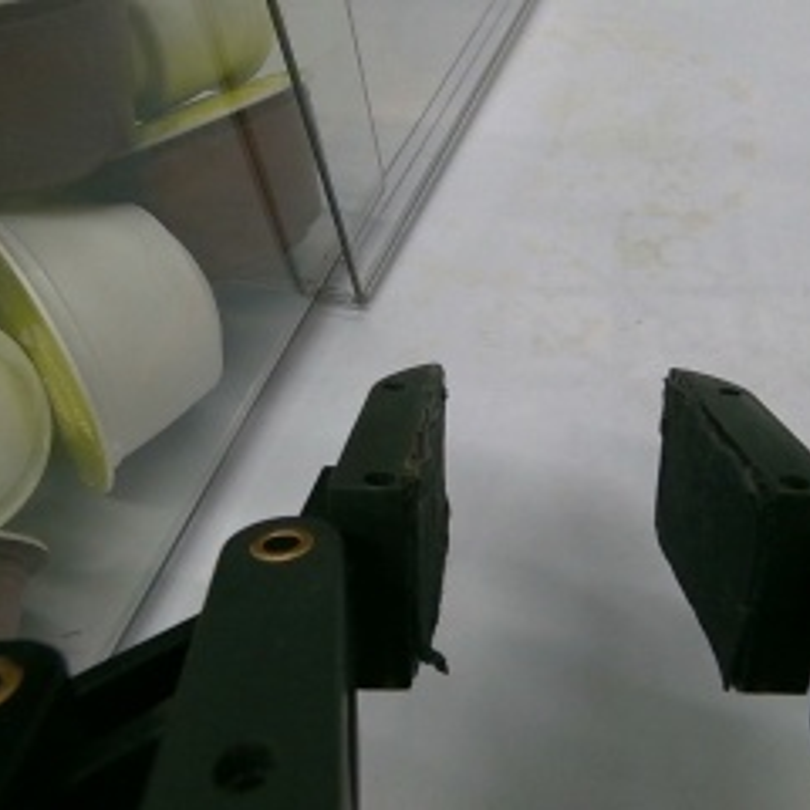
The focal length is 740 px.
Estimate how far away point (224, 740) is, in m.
0.05
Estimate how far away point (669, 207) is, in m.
0.18
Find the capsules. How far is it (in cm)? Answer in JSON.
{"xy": [99, 322], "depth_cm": 11.2}
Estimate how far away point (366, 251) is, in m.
0.18
